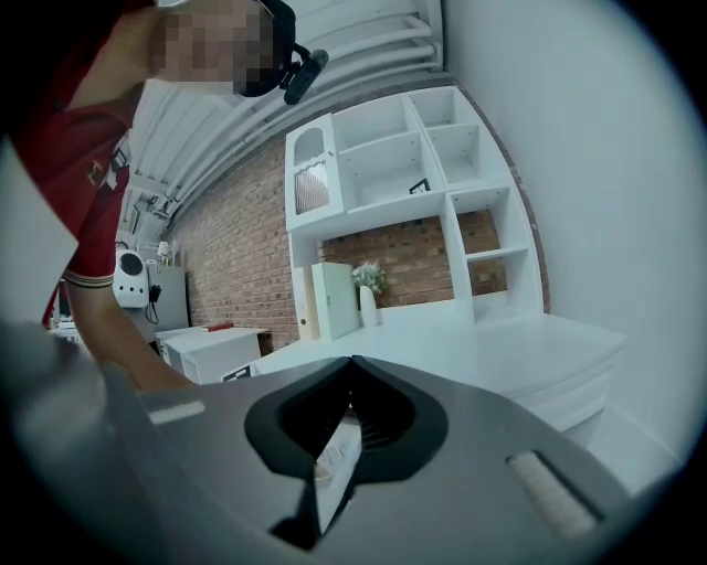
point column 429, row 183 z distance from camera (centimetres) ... 70
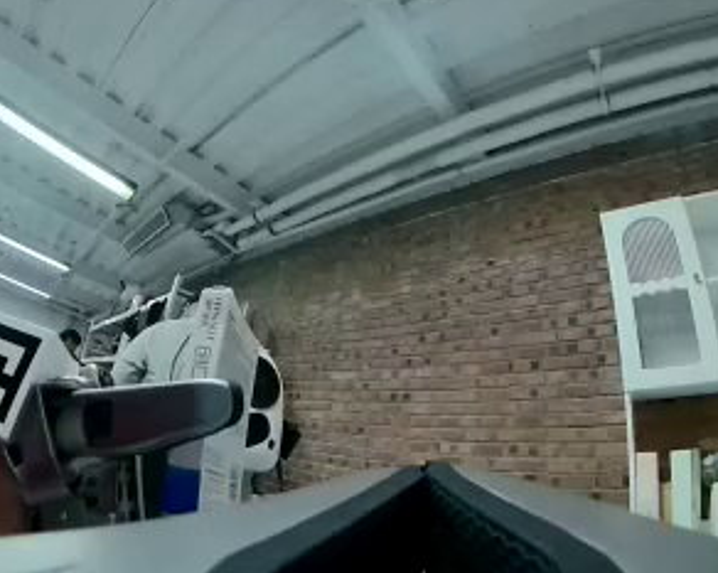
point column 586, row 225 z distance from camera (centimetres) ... 148
